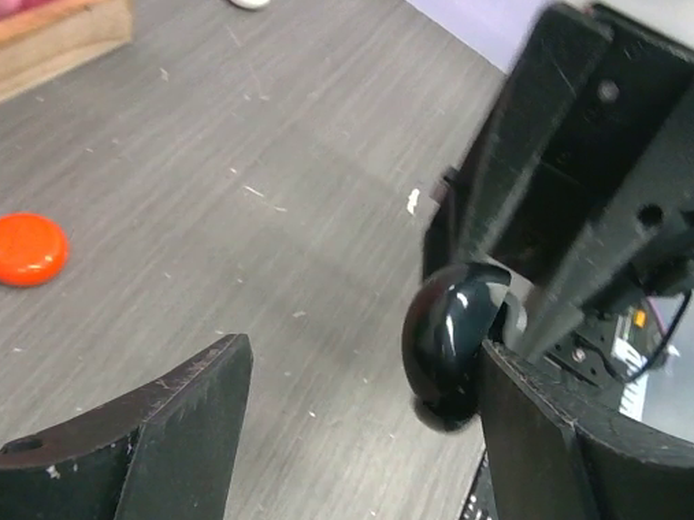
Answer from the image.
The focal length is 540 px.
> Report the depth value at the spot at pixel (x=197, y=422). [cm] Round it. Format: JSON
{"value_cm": 10}
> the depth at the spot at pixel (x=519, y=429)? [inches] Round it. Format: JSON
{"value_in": 4}
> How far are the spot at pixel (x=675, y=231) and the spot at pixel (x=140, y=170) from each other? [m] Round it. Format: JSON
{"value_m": 0.41}
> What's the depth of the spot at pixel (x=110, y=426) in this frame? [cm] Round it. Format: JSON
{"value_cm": 8}
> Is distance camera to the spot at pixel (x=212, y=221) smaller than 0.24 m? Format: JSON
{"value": false}
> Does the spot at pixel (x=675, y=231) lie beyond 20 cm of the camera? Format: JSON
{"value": true}
